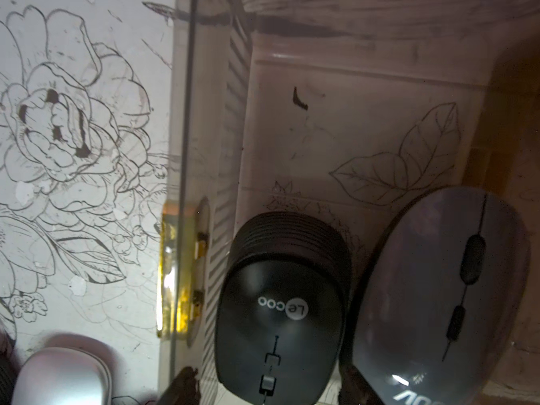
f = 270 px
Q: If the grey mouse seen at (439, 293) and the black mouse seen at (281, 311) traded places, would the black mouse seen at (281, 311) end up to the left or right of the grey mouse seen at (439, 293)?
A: right
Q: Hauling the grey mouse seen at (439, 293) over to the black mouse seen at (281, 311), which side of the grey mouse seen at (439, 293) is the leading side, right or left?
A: left
